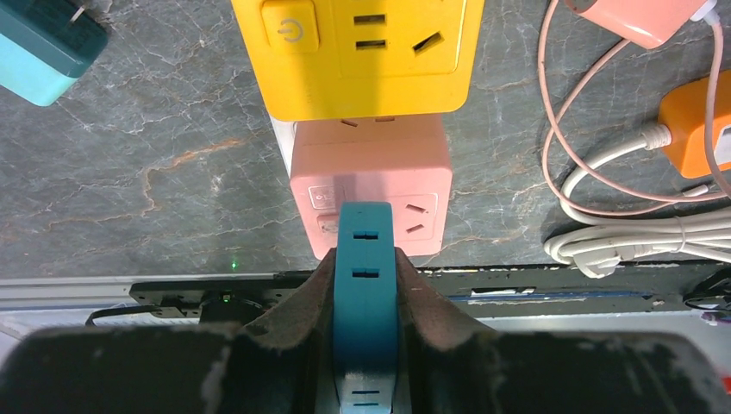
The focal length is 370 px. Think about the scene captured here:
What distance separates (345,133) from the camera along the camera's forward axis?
14.4cm

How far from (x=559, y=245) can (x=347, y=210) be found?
251mm

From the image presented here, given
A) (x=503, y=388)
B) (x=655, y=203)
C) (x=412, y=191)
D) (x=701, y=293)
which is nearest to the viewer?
(x=503, y=388)

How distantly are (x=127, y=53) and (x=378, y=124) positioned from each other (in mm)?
140

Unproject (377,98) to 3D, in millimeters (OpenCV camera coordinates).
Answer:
(2, -31, 106)

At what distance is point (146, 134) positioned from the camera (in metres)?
0.226

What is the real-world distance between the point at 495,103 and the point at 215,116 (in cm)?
16.3

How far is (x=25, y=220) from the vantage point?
0.291 metres

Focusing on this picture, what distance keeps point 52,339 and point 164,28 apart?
0.186 meters

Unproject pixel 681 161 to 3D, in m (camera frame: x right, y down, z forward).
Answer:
(0.181, -0.027, 0.215)

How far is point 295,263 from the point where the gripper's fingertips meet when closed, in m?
0.218

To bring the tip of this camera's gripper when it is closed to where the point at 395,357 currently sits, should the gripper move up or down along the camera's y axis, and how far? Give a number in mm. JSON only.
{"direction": "down", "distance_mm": 19}

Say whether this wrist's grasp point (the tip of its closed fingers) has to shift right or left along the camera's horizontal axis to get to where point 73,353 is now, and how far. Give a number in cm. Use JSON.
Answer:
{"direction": "left", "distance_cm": 2.5}

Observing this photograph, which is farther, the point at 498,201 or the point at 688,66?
the point at 498,201

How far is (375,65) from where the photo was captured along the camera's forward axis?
9.8cm

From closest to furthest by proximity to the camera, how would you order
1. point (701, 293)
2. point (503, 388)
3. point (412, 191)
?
point (503, 388)
point (412, 191)
point (701, 293)

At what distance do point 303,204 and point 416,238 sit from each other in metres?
0.052

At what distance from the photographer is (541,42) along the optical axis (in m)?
0.184

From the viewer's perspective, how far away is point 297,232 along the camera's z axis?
0.313 meters

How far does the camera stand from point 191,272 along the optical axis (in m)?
0.362

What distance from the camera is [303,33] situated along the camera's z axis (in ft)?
0.293

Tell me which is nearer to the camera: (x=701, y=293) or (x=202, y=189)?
(x=202, y=189)

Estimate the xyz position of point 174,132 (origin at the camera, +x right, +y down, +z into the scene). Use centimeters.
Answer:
(-12.0, -4.6, 22.5)

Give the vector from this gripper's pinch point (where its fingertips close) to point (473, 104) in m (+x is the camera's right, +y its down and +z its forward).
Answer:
(0.061, -0.078, 0.066)

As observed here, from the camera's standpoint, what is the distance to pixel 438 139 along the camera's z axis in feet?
0.451

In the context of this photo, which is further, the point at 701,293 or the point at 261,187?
the point at 701,293
